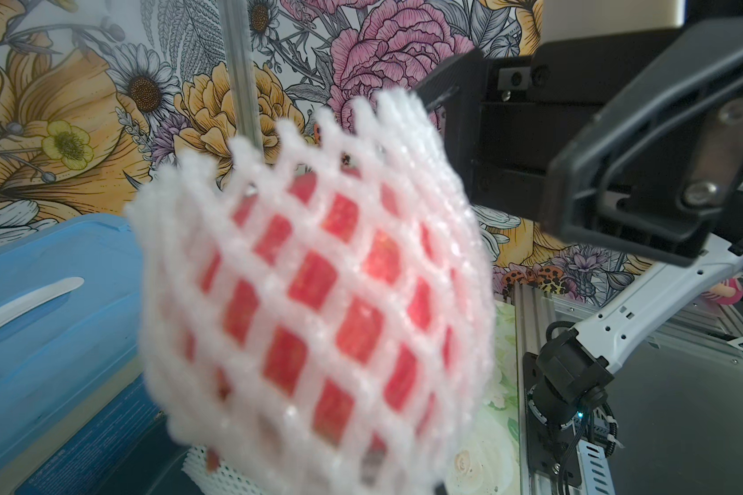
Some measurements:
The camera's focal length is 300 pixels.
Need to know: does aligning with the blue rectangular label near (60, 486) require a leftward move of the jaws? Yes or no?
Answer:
Yes
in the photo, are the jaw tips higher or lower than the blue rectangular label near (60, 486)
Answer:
The jaw tips are higher in the photo.
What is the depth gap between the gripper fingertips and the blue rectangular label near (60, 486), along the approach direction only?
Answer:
Looks like 96 millimeters.
